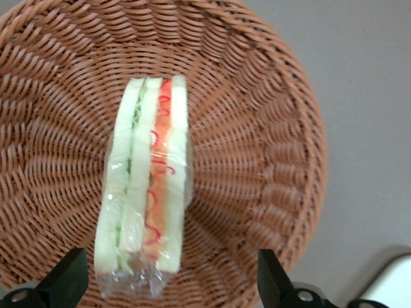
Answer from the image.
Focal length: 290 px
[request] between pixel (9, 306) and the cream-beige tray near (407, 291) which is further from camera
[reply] The cream-beige tray near (407, 291), it's more distant.
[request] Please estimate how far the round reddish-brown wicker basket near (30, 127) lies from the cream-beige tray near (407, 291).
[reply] Looks like 41.2 centimeters.
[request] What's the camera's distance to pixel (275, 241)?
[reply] The depth is 24.4 centimeters.
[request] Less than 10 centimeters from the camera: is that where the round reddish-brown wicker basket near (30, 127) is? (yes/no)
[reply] No
